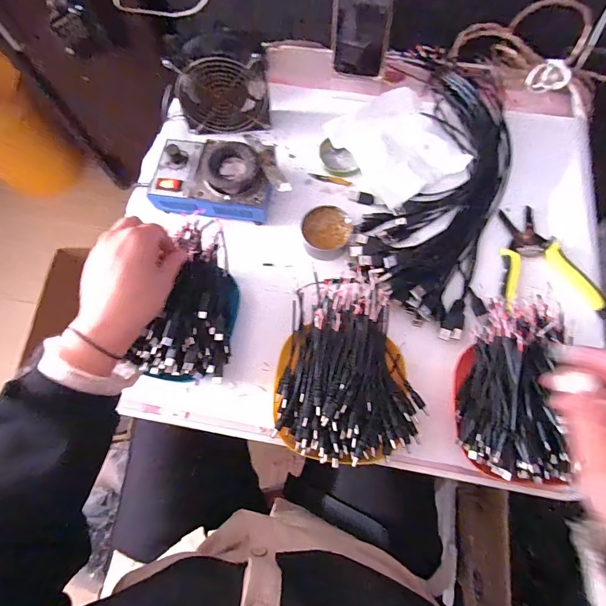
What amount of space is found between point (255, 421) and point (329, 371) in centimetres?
11.0

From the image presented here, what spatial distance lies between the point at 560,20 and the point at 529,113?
26.0 centimetres

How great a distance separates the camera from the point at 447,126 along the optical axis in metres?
0.515

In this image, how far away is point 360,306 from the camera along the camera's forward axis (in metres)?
0.388

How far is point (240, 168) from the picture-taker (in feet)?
1.485

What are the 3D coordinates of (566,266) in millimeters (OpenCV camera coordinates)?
(319, -44, 448)

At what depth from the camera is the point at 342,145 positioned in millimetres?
514

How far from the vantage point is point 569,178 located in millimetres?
500

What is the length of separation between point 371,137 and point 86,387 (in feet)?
1.451

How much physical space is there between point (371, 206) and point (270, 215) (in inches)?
5.31

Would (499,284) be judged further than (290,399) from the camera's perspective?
Yes

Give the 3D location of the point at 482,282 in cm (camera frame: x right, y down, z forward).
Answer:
(21.7, -2.5, 44.8)

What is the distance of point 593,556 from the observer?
257 millimetres

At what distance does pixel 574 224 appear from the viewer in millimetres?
472

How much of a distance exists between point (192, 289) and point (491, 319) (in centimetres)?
31.7

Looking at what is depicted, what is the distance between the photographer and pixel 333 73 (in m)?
0.547

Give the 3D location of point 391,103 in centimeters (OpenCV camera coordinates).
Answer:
(12.1, -27.1, 50.4)

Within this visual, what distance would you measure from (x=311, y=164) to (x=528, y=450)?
1.371ft

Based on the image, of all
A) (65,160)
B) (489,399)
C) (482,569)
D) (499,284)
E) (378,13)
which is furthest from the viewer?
(65,160)

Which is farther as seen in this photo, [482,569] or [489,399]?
[482,569]

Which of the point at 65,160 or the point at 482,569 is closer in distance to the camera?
the point at 482,569

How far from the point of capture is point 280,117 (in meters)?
0.548

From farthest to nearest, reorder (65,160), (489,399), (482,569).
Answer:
(65,160) → (482,569) → (489,399)
